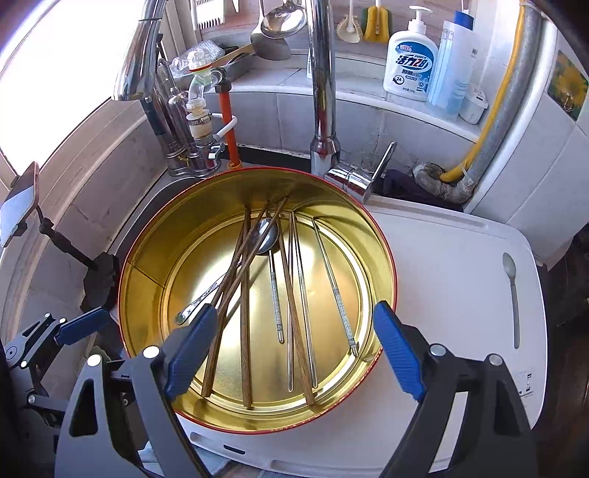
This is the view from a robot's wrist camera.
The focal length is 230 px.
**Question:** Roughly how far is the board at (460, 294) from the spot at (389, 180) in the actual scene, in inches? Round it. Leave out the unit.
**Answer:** 9

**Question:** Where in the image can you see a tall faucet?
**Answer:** (324, 92)

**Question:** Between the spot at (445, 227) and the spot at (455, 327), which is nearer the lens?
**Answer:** spot at (455, 327)

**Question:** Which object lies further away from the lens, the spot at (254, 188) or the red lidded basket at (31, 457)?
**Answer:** Red lidded basket not found.

